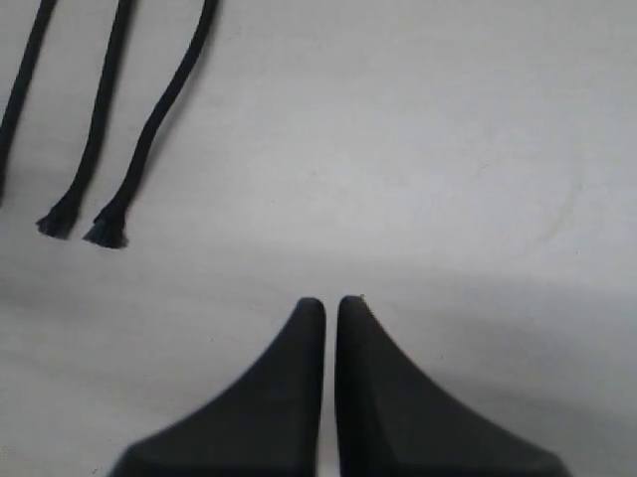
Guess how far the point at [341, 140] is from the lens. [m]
0.24 m
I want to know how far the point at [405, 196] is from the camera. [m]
0.23 m
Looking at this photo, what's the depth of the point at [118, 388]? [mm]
271 mm
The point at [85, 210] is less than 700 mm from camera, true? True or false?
true
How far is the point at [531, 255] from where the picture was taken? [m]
0.21 m
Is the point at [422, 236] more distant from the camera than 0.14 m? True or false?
true
